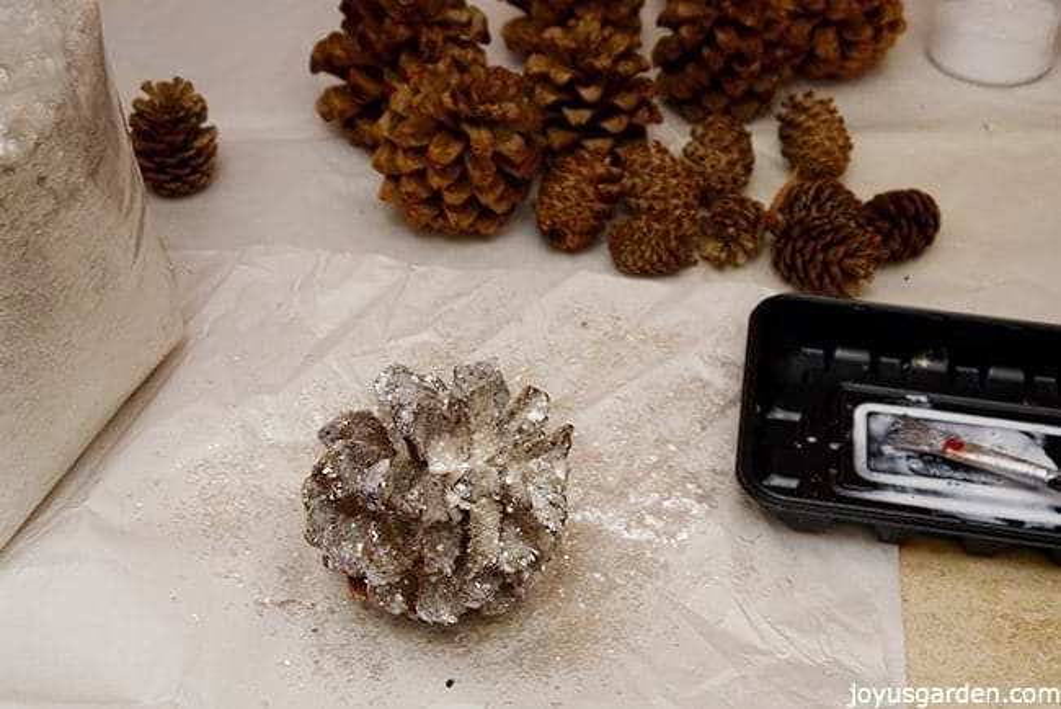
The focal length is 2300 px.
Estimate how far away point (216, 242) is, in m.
0.911
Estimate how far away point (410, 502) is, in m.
0.749
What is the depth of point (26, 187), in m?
0.737
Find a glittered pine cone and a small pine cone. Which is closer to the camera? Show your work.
Glittered pine cone: at (439, 494), depth ≈ 75.3 cm
Small pine cone: at (459, 146), depth ≈ 86.9 cm
Comparison: 75.3 < 86.9
Closer: glittered pine cone
